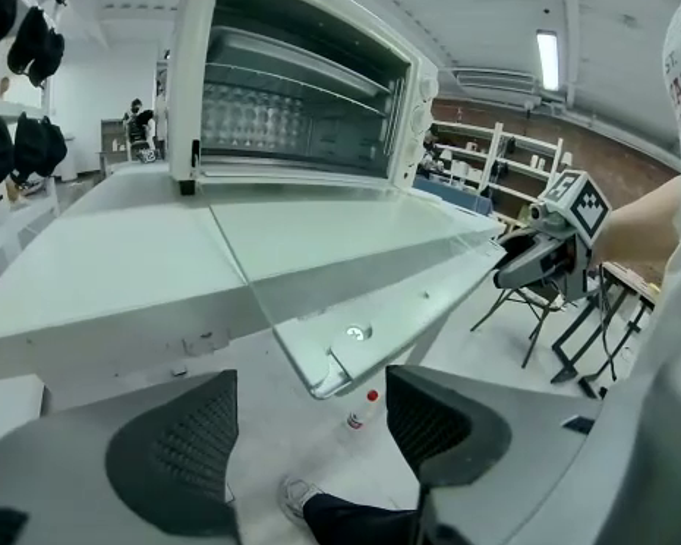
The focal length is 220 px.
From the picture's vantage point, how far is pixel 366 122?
0.37m

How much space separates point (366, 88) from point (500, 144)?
414.2 centimetres

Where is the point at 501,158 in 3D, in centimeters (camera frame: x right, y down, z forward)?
(266.7, -178.5, 300.0)

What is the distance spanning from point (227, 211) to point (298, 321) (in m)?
0.12

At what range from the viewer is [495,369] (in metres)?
1.20

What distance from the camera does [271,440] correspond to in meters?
0.61

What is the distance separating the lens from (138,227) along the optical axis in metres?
0.10

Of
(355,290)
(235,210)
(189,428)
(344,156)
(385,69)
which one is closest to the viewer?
(189,428)

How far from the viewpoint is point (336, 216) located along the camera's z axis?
0.711ft

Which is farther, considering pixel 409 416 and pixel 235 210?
pixel 235 210

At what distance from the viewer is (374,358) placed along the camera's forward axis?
0.10 meters

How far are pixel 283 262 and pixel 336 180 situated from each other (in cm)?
20.3

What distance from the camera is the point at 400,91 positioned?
0.32m

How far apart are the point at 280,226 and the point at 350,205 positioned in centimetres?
13.0

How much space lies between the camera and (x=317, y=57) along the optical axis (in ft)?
0.73

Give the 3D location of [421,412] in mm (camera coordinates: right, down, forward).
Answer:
(28, 47, 67)

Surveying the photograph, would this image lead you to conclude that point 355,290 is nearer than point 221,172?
Yes

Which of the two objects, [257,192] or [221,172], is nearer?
[221,172]

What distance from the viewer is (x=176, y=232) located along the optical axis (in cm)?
10.3

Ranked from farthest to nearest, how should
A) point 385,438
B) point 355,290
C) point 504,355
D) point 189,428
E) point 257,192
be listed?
point 504,355 > point 385,438 > point 257,192 > point 355,290 > point 189,428

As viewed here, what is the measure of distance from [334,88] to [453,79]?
4543mm

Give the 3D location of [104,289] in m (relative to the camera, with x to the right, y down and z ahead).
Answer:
(-0.099, 0.009, 0.063)

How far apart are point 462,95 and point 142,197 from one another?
5194 mm
